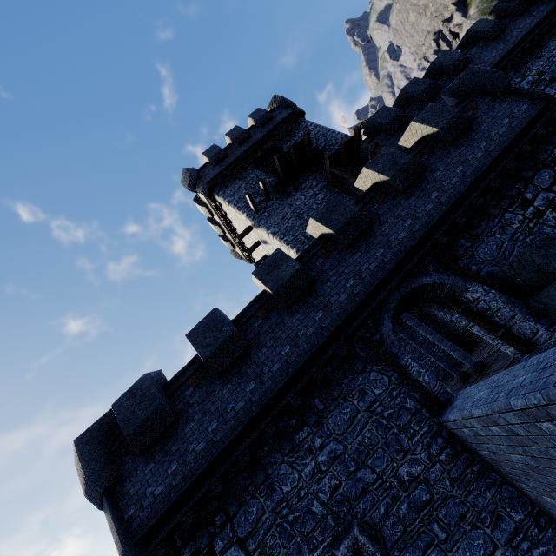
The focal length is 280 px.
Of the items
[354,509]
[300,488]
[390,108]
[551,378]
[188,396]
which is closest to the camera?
[551,378]

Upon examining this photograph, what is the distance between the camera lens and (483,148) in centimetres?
1029

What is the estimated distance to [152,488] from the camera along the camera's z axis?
25.1 feet

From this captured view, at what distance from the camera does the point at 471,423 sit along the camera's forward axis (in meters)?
5.20

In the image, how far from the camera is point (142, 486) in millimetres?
7723

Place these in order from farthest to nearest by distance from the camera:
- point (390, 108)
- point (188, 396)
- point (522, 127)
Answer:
point (390, 108) > point (522, 127) > point (188, 396)

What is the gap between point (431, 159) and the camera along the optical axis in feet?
35.1

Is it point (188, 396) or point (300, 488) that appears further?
point (188, 396)

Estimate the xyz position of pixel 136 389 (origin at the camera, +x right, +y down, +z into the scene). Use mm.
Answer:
(-4380, 3463, 8625)

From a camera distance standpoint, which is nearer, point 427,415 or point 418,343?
point 427,415

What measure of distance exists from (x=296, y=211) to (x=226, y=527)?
50.7 ft

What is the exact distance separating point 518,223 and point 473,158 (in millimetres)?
2925

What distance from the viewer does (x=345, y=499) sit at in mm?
6844

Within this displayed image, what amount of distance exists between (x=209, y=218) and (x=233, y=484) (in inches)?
879

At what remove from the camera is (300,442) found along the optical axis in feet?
25.2

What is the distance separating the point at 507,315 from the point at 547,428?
19.0 feet

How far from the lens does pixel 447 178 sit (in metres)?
10.1

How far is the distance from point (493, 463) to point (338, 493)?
355cm

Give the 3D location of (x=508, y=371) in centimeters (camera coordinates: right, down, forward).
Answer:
(383, 155, 462)

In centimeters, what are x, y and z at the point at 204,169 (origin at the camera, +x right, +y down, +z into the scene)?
(-581, -855, 2198)

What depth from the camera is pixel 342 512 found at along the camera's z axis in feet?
22.1

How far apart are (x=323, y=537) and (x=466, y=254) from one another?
8.88 meters
